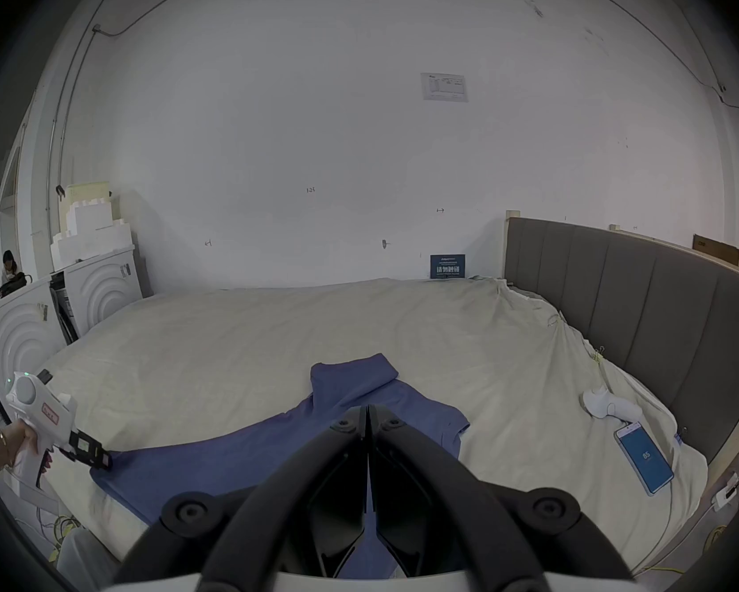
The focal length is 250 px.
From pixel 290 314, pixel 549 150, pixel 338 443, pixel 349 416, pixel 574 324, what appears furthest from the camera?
pixel 549 150

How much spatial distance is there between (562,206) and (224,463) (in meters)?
1.657

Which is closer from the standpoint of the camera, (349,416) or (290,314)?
(349,416)

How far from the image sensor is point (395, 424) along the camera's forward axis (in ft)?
0.278

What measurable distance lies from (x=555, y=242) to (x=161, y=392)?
117.7 centimetres

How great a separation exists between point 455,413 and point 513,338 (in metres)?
0.312

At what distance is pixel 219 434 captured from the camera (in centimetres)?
35.1

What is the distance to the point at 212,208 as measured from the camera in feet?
3.785

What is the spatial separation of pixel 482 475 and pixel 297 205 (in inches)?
48.05

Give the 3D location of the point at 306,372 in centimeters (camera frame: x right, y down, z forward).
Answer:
(-13.9, 16.9, 52.8)

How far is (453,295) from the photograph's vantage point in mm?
912

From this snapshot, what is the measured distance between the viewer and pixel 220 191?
1.122 meters

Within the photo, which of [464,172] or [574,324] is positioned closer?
[574,324]

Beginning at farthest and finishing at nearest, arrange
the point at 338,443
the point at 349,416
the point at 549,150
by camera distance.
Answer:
the point at 549,150, the point at 349,416, the point at 338,443

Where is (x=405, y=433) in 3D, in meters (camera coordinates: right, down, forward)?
(0.012, 0.047, 0.078)

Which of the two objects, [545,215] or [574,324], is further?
[545,215]

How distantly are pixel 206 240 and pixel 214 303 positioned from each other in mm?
474

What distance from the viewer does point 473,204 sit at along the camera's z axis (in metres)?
1.096

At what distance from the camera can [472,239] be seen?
3.772 ft

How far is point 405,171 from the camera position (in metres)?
1.069

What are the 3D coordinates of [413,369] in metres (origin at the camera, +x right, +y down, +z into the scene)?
(0.095, 0.157, 0.522)

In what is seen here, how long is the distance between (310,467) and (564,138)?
1652mm

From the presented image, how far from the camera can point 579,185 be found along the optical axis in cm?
99.7
